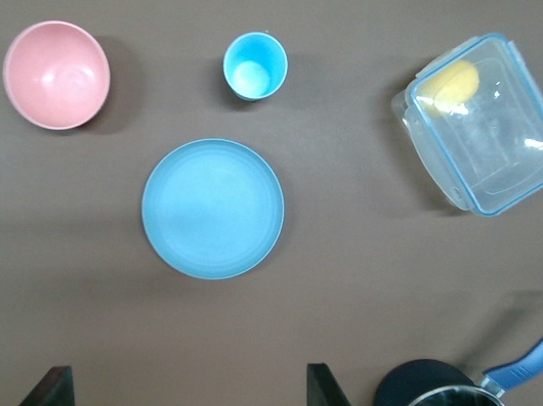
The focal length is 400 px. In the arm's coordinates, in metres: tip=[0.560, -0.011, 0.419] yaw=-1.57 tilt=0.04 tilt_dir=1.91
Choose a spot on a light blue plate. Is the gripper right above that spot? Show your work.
Light blue plate: pixel (211, 198)
Where the gripper would land: (219, 229)
Error right in the image ≈ -0.010 m
Error up in the image ≈ 0.044 m
Image right, in the arm's axes = (cos(yaw), sin(yaw)) = (cos(-1.57), sin(-1.57)) = (0.001, -1.000)
Image up, in the arm's axes = (-sin(yaw), cos(yaw)) = (1.000, 0.001)
Move = error right × image right + error up × image up = -0.010 × (0.001, -1.000) + 0.044 × (1.000, 0.001) = (0.044, 0.010) m
Goal = tip + move = (0.560, -0.011) + (0.044, 0.010) = (0.604, -0.001) m
Length of the move = √(0.044² + 0.010²) = 0.045 m
Lined up (within 0.02 m)? 0.045 ≥ 0.02, so no
